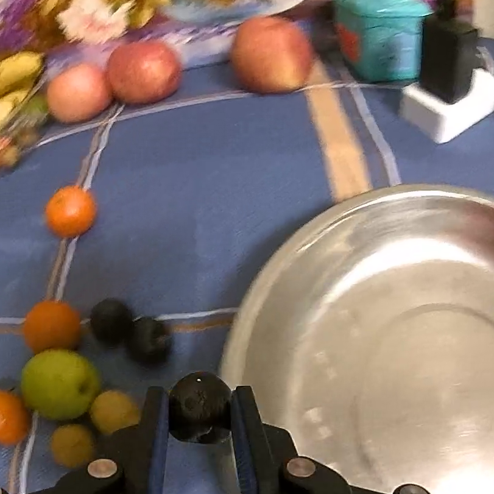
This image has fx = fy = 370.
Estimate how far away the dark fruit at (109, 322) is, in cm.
21.9
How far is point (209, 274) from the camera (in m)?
0.223
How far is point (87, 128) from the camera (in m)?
0.346
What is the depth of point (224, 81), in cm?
32.9
